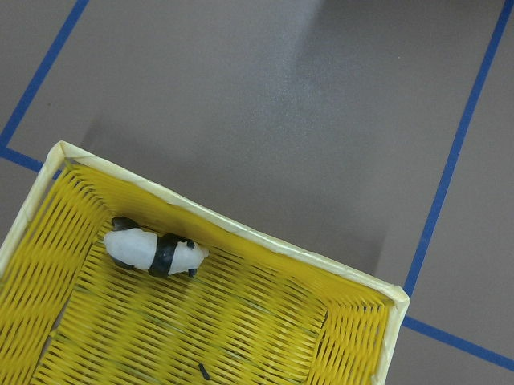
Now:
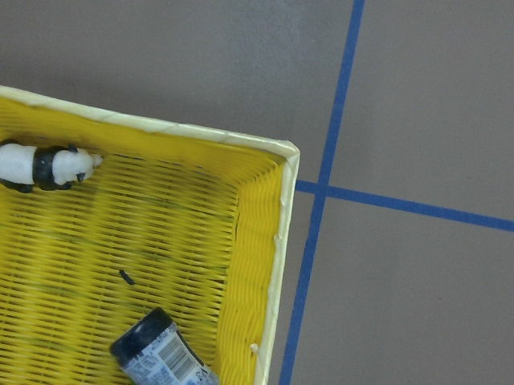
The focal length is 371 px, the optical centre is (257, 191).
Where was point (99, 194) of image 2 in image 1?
[194, 283]
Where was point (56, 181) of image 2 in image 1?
[169, 272]
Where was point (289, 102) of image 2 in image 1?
[383, 228]
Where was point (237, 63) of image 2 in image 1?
[341, 183]
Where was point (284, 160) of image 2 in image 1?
[392, 303]
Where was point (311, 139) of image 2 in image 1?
[397, 267]
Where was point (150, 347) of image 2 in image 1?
out of view
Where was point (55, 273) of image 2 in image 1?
[136, 353]
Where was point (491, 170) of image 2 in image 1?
out of view
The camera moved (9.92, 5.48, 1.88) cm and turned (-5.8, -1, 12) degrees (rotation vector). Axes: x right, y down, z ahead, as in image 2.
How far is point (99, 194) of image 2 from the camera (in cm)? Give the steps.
Match in image 1: (194, 283)
Lens distortion: small
With the camera's turn undone = (194, 283) rotated by (5.8, 1, -12) degrees = (218, 254)
Disparity in x = 218 - 99 = 119 px
Pixels from centre = 218 - 257 = -39 px
Depth = (focal length × move right - pixels from centre × move ahead) / disparity = (371 × 9.92 - (-39) × 1.88) / 119 = (3680.32 - (-73.32)) / 119 = 3753.64 / 119 = 31.5 cm
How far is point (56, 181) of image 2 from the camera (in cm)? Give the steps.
Match in image 1: (169, 272)
Lens distortion: small
With the camera's turn undone = (169, 272) rotated by (5.8, 1, -12) degrees = (192, 249)
Disparity in x = 192 - 56 = 136 px
Pixels from centre = 192 - 257 = -65 px
Depth = (focal length × move right - pixels from centre × move ahead) / disparity = (371 × 9.92 - (-65) × 1.88) / 136 = (3680.32 - (-122.2)) / 136 = 3802.52 / 136 = 28.0 cm
